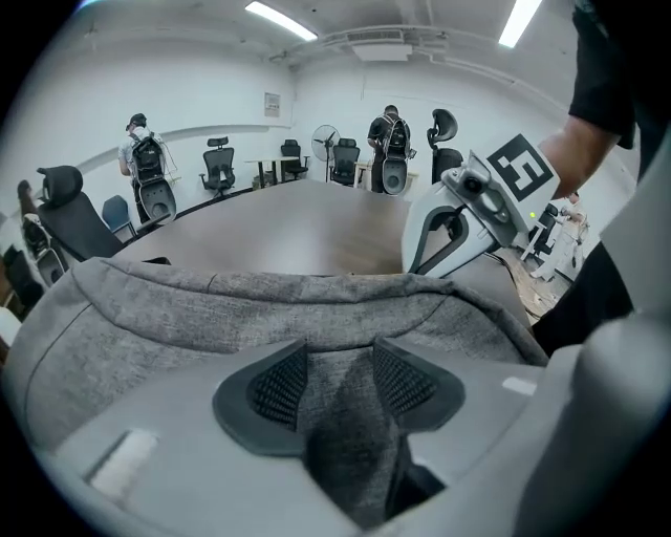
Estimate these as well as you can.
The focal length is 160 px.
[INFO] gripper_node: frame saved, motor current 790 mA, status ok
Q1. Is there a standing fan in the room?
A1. Yes, there is.

Q2. distance between the spot at (339, 378) and the spot at (427, 229)? (in millimeters) Tell me briefly.
A2. The distance is about 160 millimetres.

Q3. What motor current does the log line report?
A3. 790 mA

Q4. Can you tell how far the backpack at pixel (262, 305) is from the camera? (in millimeters) Tell me briefly.
A4. Estimated at 114 millimetres.

Q5. What's the range from the camera to the spot at (390, 319)? (in millimeters) Tell me briefly.
A5. Around 122 millimetres.

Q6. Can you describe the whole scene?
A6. A wide-angle camera looks over a gripper closing on grey fabric at a brown table, while another device with a black-and-white square marker is held by someone on the right. Behind the table is a white-walled room with black office chairs and a fan. People wearing equipment on their backs stand farther away.

Q7. Give the depth of the spot at (287, 213) relative to the camera. (in millimeters) Tell me briefly.
A7. Roughly 367 millimetres from the viewpoint.

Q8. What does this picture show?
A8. A gripper's jaws hold grey fabric over a table, with another hand-held device on the right and people and office chairs in the background.

